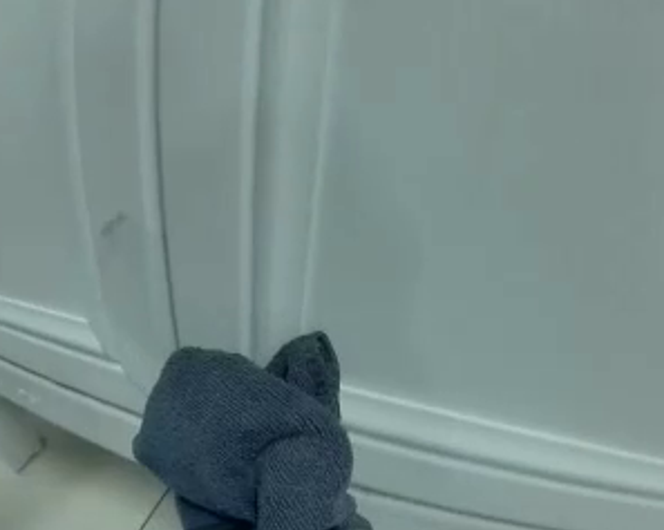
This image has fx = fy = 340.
Does the point at x=83, y=475 appear closer to the camera than the point at x=307, y=455 in this picture? Return a boolean. -> False
Depth reading at the point at x=302, y=426? Round it. -> 0.09 metres.
How far from the camera would you say the point at x=162, y=526 is? Round it. -> 0.27 metres.
What's the range from the camera to the knotted cloth at x=255, y=441? Round it. -> 0.09 metres.
Which is the far one, the point at x=305, y=347 or the point at x=166, y=461? -> The point at x=305, y=347.
